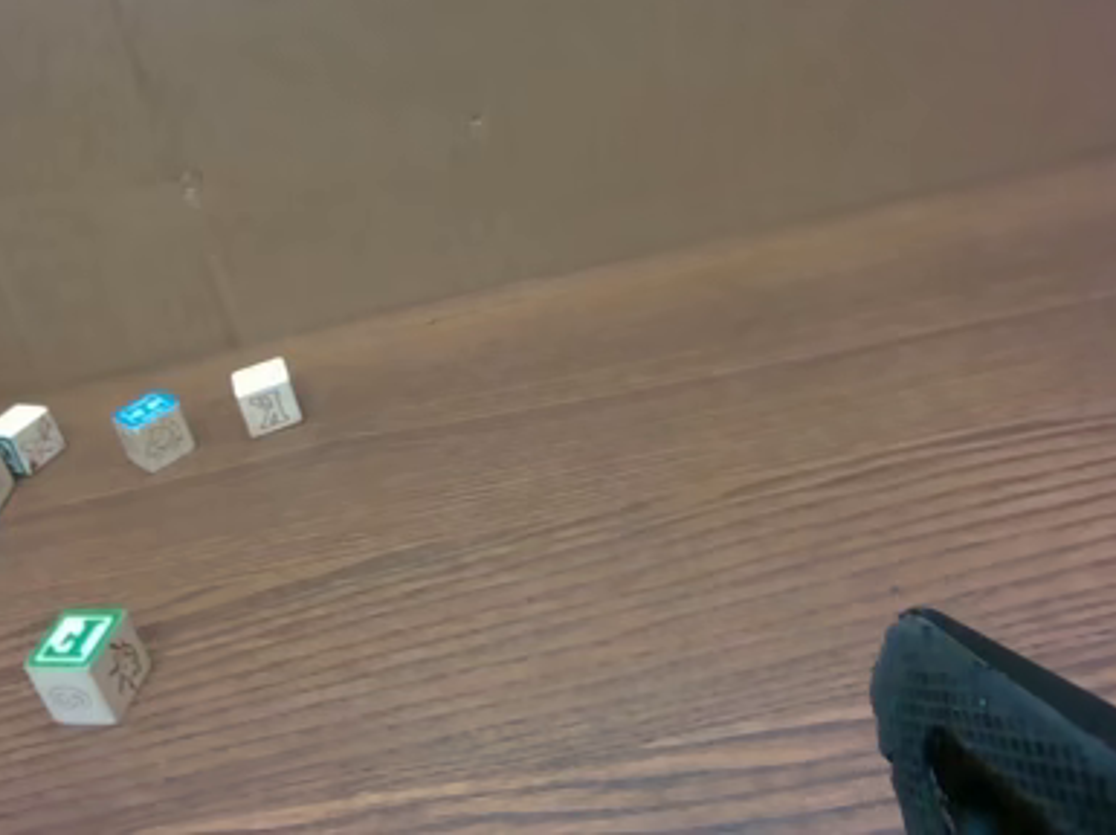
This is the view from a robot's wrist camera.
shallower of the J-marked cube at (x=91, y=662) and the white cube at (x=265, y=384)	the J-marked cube
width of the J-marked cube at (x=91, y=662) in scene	4.5 centimetres
